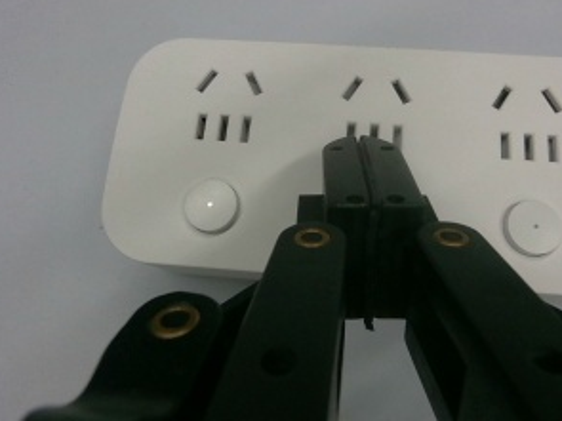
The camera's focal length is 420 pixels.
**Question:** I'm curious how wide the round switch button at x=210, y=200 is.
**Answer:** 1.5 centimetres

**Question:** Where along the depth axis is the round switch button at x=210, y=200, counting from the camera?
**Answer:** 11.0 centimetres

